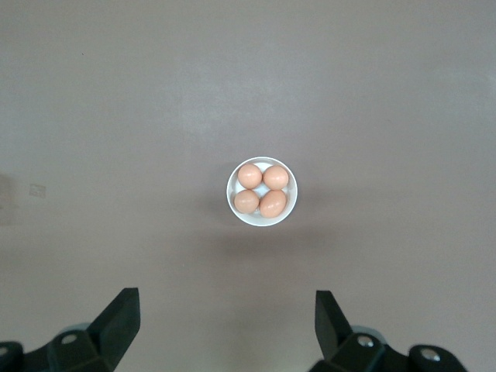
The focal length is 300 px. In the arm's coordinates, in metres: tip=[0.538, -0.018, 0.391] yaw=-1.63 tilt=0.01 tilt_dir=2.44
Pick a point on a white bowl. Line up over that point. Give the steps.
White bowl: pixel (232, 194)
Where the gripper would land: (242, 197)
Error right in the picture ≈ -0.019 m
Error up in the picture ≈ 0.002 m
Picture right, in the arm's axes = (cos(yaw), sin(yaw)) = (cos(-1.63), sin(-1.63)) = (-0.059, -0.998)
Picture up, in the arm's axes = (-sin(yaw), cos(yaw)) = (0.998, -0.059)
Move = error right × picture right + error up × picture up = -0.019 × (-0.059, -0.998) + 0.002 × (0.998, -0.059) = (0.003, 0.019) m
New position = tip + move = (0.538, -0.018) + (0.003, 0.019) = (0.541, 0.001) m
Distance to move = √(0.003² + 0.019²) = 0.019 m
Lined up before the move (within 0.02 m)? 0.019 < 0.02, so yes
